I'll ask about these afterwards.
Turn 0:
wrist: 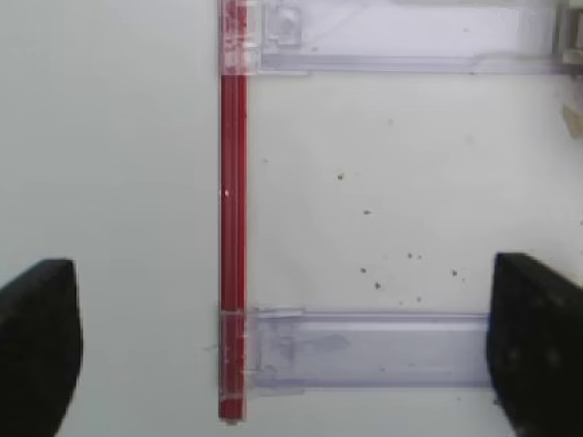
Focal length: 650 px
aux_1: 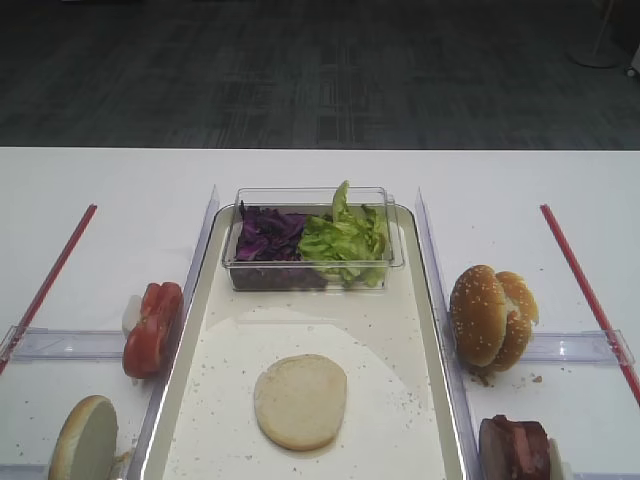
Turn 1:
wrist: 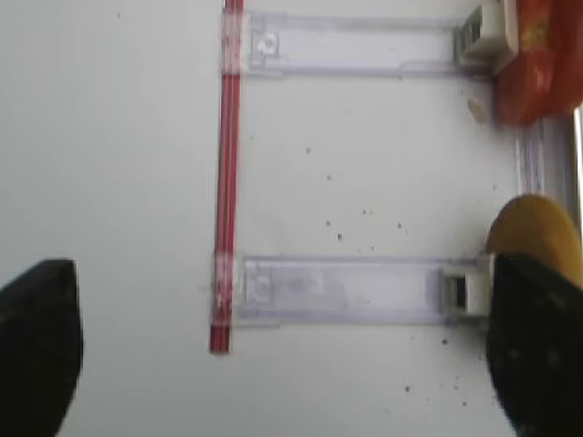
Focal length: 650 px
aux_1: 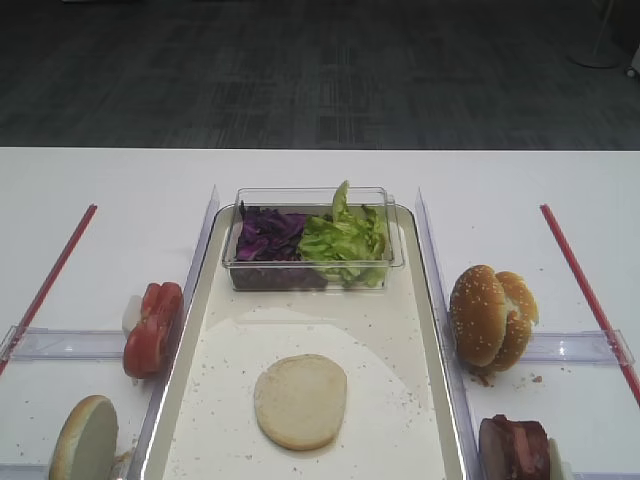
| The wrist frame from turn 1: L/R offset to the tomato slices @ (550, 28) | right: 0.13 m |
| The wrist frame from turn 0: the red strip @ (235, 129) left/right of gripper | left |
